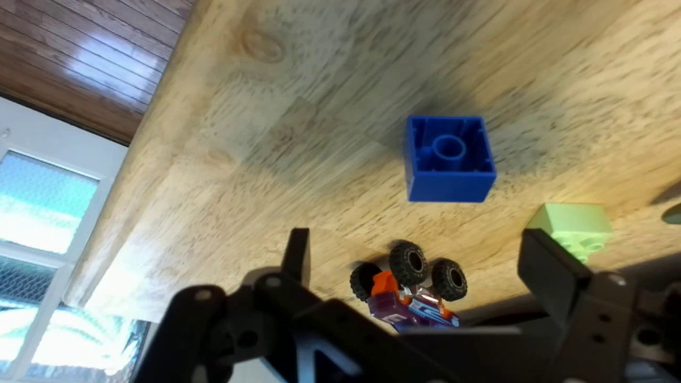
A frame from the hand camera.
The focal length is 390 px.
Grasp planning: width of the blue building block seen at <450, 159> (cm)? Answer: 3.3 cm
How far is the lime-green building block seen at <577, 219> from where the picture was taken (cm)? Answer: 21.3 cm
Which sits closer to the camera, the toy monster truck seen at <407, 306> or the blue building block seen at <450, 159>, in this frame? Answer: The blue building block
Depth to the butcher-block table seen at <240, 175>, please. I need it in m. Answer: 0.205 m
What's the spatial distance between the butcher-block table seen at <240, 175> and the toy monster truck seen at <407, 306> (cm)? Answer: 13.3 cm
